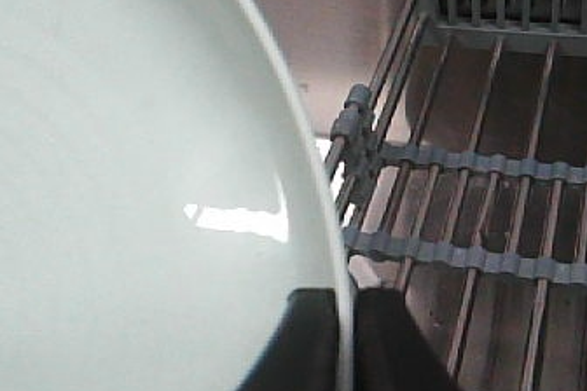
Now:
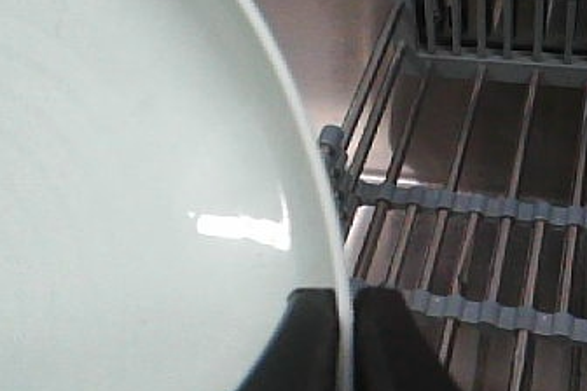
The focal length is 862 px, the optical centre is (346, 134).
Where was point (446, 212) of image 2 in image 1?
[467, 171]
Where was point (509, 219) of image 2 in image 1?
[528, 177]
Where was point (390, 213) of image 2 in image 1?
[413, 173]
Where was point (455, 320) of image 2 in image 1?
[477, 270]
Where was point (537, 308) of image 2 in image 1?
[555, 258]
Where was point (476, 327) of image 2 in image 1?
[497, 276]
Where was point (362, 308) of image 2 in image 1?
on the gripper
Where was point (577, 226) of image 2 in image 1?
out of view
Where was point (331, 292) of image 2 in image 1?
on the gripper
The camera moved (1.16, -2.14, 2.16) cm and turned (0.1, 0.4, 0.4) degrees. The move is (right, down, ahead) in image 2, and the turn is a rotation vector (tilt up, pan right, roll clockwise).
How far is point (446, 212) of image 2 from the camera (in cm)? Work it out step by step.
Match in image 1: (467, 171)
Lens distortion: small
Without the rotation = (467, 171) rotated by (-0.1, -0.4, -0.4) degrees = (461, 172)
Shift in y = 172 − 212 = -40 px
Pixels from centre = 172 − 134 = 38 px
Depth = (focal length × move down − pixels from centre × move ahead) ÷ shift = (862 × (-2.14) − 38 × 2.16) ÷ (-40) = (-1844.68 − 82.08) ÷ (-40) = -1926.76 ÷ (-40) = 48.2 cm
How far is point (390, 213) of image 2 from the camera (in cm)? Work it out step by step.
Match in image 1: (413, 173)
Lens distortion: small
Without the rotation = (413, 173) rotated by (-0.1, -0.4, -0.4) degrees = (407, 174)
Shift in y = 174 − 213 = -39 px
Pixels from centre = 174 − 134 = 40 px
Depth = (focal length × move down − pixels from centre × move ahead) ÷ shift = (862 × (-2.14) − 40 × 2.16) ÷ (-39) = (-1844.68 − 86.4) ÷ (-39) = -1931.08 ÷ (-39) = 49.5 cm
